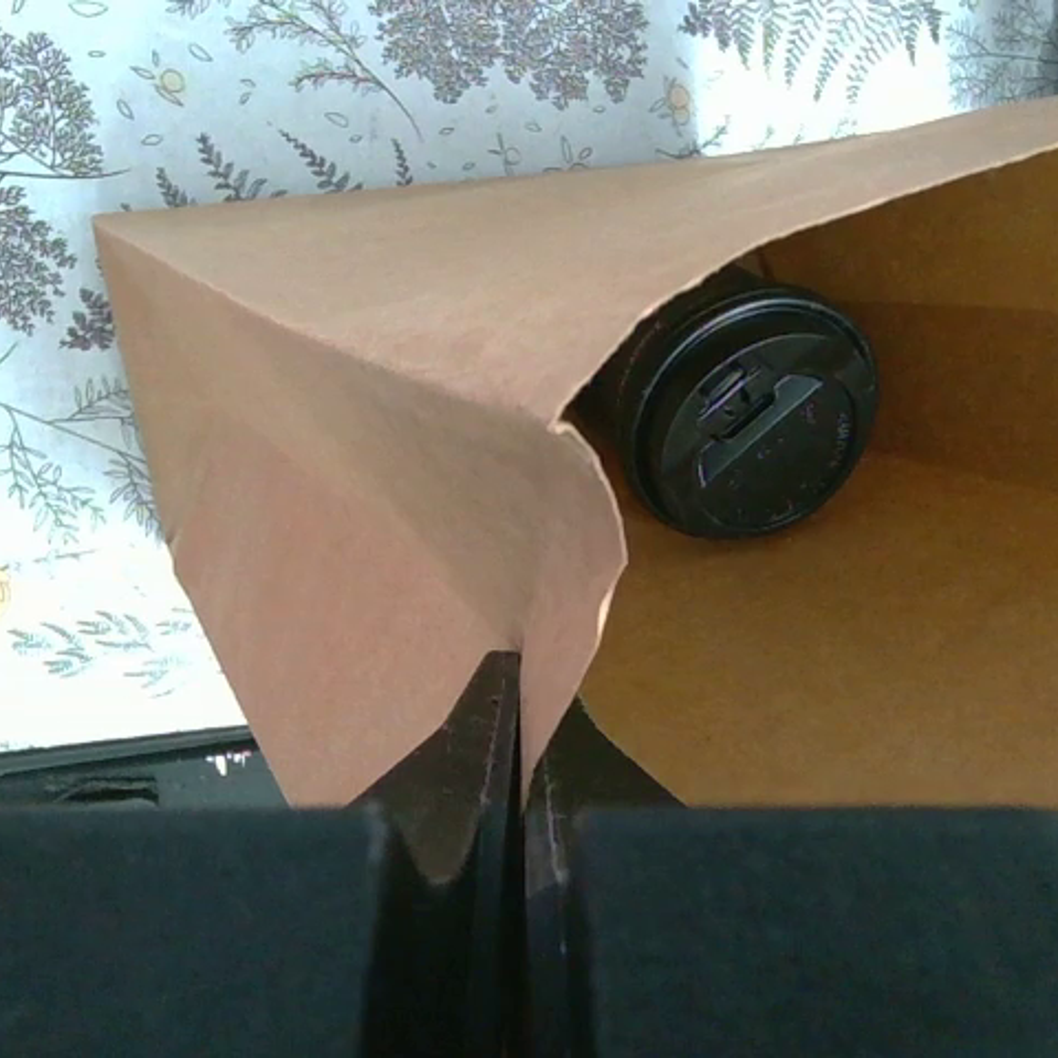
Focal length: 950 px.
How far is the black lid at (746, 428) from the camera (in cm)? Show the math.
Physical size: about 8.2 cm
Opposite edges: (711, 535), (793, 289)
Apparent size = sqrt((793 - 711)^2 + (535 - 289)^2) = 259 px
Depth = focal length * physical size / apparent size = 950 * 8.2 / 259 = 30.1 cm
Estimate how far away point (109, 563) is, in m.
0.352
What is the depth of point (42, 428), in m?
0.333
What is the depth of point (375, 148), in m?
0.365
